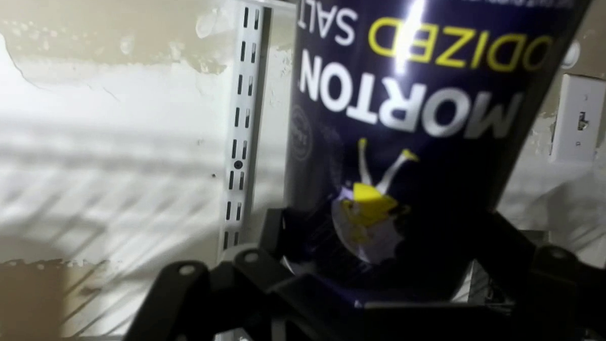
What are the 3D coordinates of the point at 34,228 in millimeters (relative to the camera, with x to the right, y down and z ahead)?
(-247, 54, 346)

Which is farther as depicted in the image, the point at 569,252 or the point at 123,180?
the point at 123,180

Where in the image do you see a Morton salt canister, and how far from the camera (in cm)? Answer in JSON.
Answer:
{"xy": [408, 105], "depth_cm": 8.9}

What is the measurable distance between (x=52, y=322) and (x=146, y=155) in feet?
0.61

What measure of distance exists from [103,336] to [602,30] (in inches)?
25.62

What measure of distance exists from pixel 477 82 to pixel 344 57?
0.03 metres

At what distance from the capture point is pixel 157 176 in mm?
361

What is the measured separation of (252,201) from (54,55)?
218 millimetres

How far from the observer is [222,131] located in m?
0.37

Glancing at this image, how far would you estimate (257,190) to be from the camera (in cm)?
38.0

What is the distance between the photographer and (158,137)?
0.36 meters

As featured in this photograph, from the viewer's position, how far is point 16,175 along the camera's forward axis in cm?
33.8

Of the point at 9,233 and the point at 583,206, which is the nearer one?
the point at 9,233

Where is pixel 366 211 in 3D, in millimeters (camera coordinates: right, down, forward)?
(18, 12, 106)

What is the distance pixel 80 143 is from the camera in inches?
13.56

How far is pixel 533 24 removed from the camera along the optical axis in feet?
0.26

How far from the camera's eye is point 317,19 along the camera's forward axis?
0.308 ft

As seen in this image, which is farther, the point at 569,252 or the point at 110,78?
the point at 110,78
